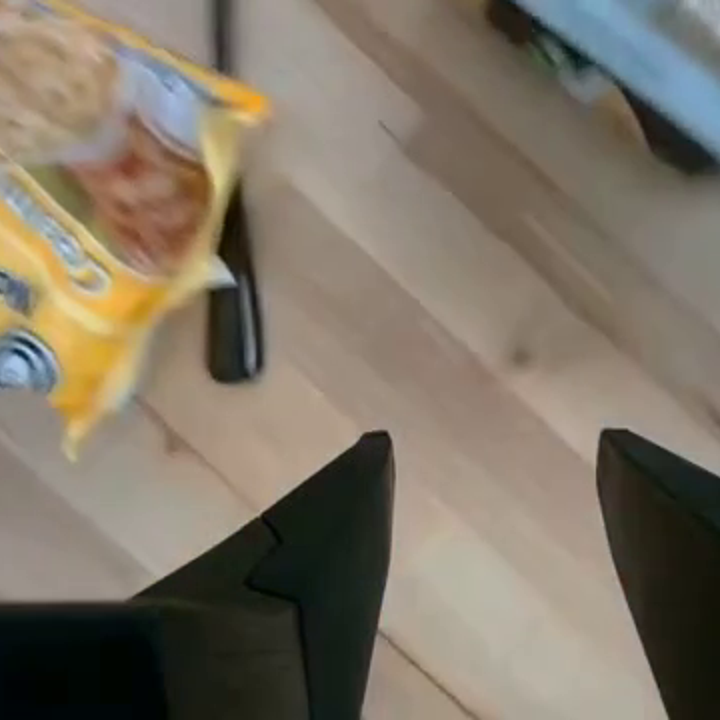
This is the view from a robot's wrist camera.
(1) How far forward until the jaws are level with the yellow ramen pack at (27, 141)? Tell me briefly.
Solution: The yellow ramen pack is 7.8cm ahead.
(2) Does the yellow ramen pack lie left or right of the jaws? Tell me briefly.
Solution: I'm going with left.
